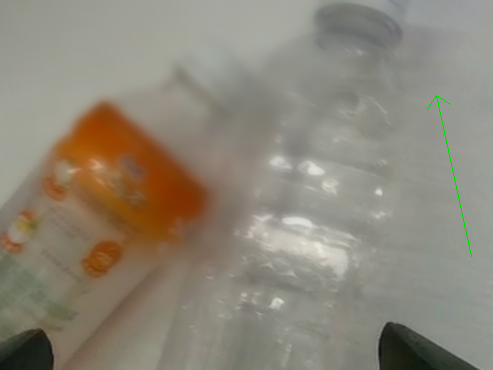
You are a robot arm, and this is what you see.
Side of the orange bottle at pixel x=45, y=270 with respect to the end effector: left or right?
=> left
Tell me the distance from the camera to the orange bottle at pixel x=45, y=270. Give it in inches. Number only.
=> 8.6
